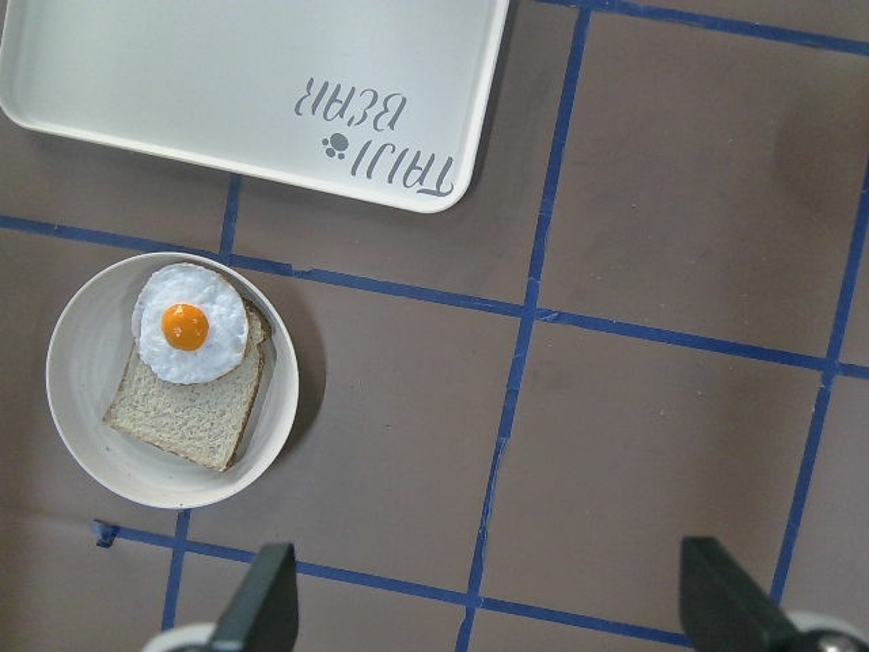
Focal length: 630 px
How far ahead of the fingertips, along the approach axis, is the egg @ (188, 313)?
A) 65.2 cm B) 278.5 cm C) 134.7 cm D) 31.5 cm
Answer: D)
what's the side-to-side gap from the fingers to the egg @ (188, 313)
A) right 20.0 cm B) left 20.0 cm
Answer: B)
Vertically, in the tool's frame, how far is it from the tool tip's line to the egg @ (188, 313)?
A) up 3.9 cm B) down 3.9 cm
Answer: A)
